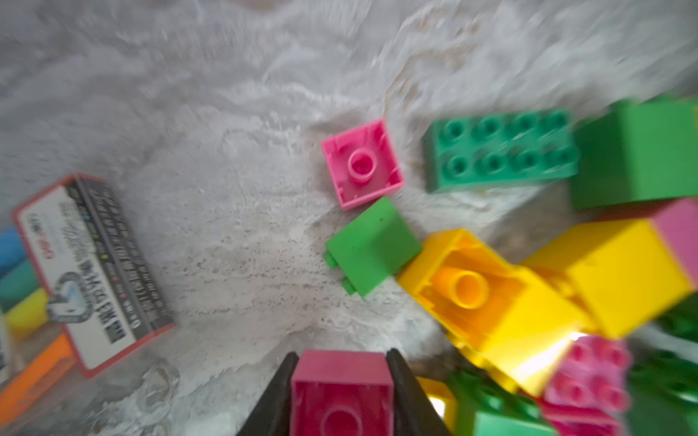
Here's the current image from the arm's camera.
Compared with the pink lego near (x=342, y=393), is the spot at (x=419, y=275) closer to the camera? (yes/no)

No.

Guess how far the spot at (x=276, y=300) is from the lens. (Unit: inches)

Maybe 5.3 in.

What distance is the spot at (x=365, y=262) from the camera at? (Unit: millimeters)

The depth is 120 mm.

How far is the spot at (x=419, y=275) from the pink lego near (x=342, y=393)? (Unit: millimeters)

I'd say 50 mm.

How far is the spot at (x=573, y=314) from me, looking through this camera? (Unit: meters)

Close to 0.102 m.

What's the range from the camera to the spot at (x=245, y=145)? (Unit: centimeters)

About 14.2 cm.

